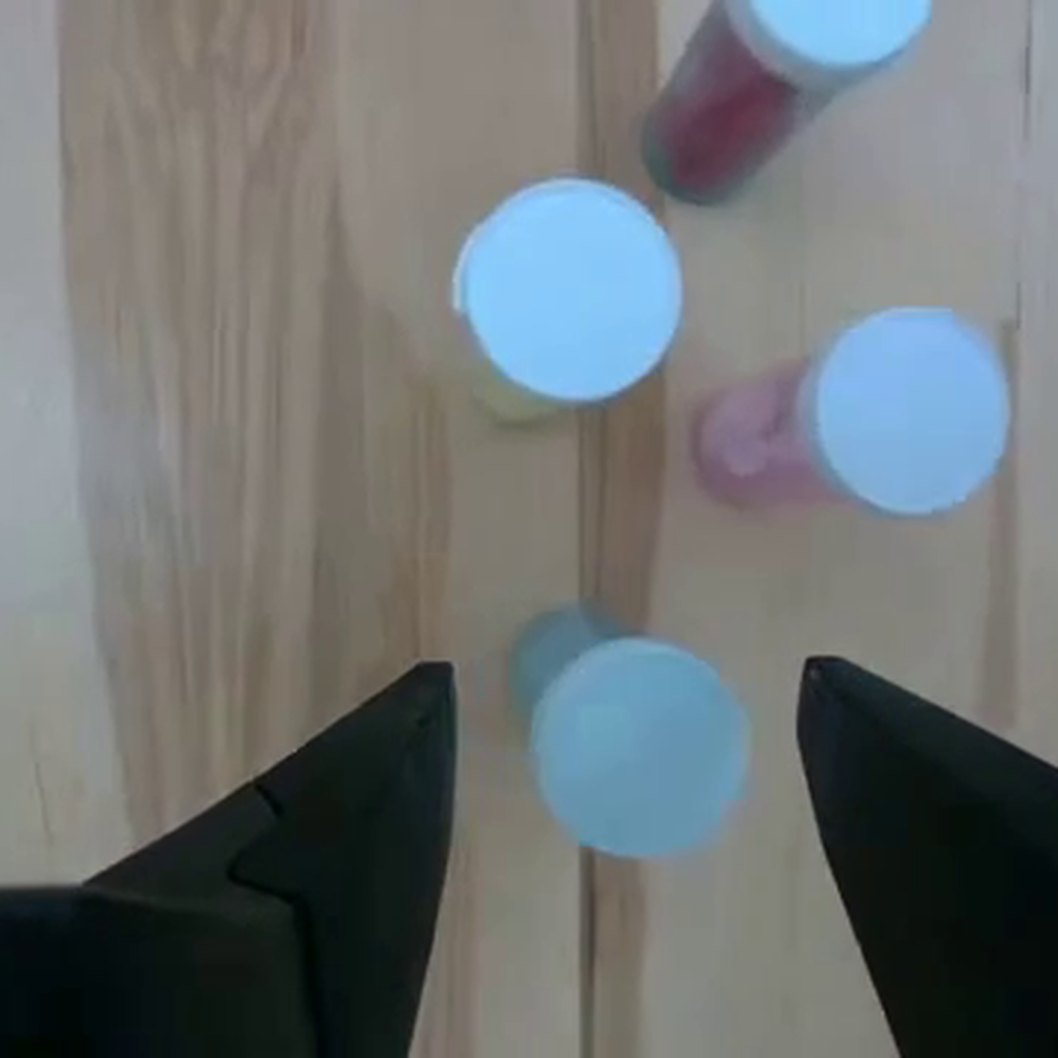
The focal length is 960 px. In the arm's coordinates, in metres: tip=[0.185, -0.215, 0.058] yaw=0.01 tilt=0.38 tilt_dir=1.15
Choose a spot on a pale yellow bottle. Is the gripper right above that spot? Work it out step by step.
Pale yellow bottle: pixel (568, 268)
Where the gripper would land: (621, 700)
Offset right in the image ~ -0.006 m
Offset up in the image ~ 0.050 m
Image right, in the arm's axes = (cos(yaw), sin(yaw)) = (cos(0.01), sin(0.01)) = (1.000, 0.010)
Image up, in the arm's axes = (-sin(yaw), cos(yaw)) = (-0.010, 1.000)
Move = offset right * image right + offset up * image up = -0.006 * (1.000, 0.010) + 0.050 * (-0.010, 1.000) = (-0.007, 0.050) m
New position = tip + move = (0.185, -0.215) + (-0.007, 0.050) = (0.178, -0.165) m
Distance to move = sqrt((-0.007)**2 + 0.050**2) = 0.050 m
Lined up (within 0.02 m)? 0.050 >= 0.02, so no
